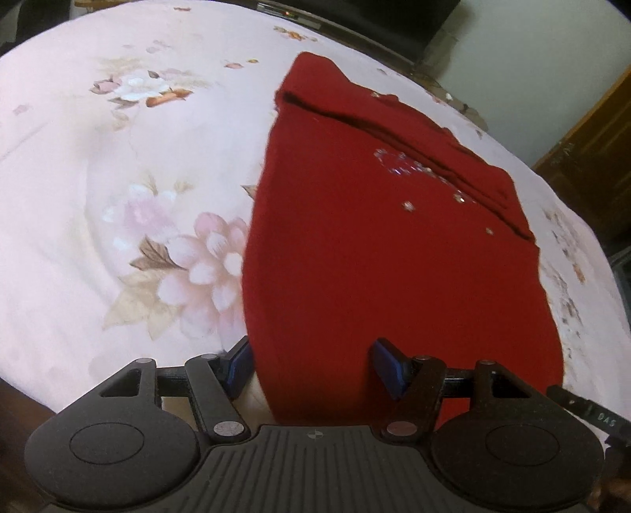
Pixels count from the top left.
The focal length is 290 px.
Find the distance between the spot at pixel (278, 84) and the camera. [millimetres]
322 mm
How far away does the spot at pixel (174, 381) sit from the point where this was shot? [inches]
3.5 in
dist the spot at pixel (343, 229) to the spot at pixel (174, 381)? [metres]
0.155 m
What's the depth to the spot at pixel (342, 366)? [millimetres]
152 mm
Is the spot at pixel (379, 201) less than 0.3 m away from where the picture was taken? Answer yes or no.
yes
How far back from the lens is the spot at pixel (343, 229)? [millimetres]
211 mm
